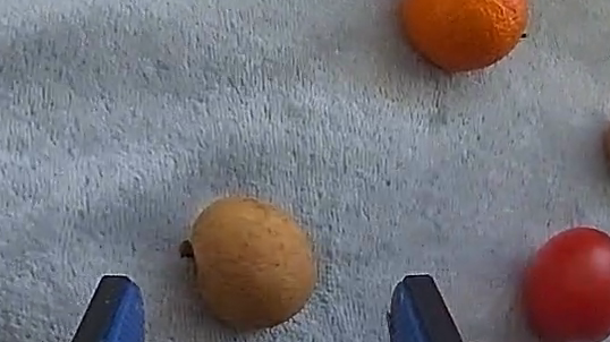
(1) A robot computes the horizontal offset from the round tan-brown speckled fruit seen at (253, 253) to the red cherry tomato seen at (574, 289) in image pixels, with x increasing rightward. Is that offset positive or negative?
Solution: positive
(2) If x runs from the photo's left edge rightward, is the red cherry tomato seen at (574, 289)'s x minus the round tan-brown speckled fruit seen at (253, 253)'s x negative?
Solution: no
